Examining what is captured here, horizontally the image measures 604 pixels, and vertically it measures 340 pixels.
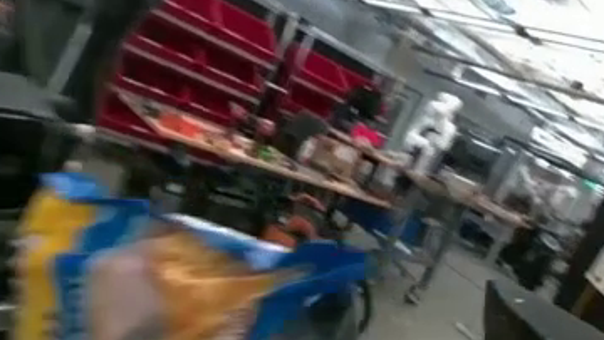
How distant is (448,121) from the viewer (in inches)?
138.66

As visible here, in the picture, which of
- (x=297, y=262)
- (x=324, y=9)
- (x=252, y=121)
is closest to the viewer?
(x=297, y=262)

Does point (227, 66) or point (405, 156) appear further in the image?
point (227, 66)

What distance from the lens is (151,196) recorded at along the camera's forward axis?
2943 millimetres

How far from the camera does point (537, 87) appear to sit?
5.11m

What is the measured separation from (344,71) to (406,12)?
90.6cm

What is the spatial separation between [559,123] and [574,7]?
1075 millimetres

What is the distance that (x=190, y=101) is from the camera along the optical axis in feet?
14.20

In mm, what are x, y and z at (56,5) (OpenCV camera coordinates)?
(-163, -110, 394)

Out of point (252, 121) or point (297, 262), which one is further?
point (252, 121)

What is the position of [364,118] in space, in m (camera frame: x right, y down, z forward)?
(0.576, -0.461, 4.864)

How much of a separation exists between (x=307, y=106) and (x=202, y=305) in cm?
477.0

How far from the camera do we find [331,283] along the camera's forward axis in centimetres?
10.1

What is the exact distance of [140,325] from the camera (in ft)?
0.39

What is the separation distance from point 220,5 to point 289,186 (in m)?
1.82

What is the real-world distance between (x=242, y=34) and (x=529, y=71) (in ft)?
9.05

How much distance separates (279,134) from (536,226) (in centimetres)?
269.7

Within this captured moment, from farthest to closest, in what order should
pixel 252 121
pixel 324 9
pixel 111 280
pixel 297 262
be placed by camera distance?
pixel 324 9 → pixel 252 121 → pixel 111 280 → pixel 297 262

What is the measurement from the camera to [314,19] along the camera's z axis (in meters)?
5.17

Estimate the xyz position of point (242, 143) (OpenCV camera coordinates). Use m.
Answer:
(-0.344, -0.156, 3.343)

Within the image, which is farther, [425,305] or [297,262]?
[425,305]

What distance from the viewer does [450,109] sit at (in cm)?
350.8

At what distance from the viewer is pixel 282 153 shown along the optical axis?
11.838ft
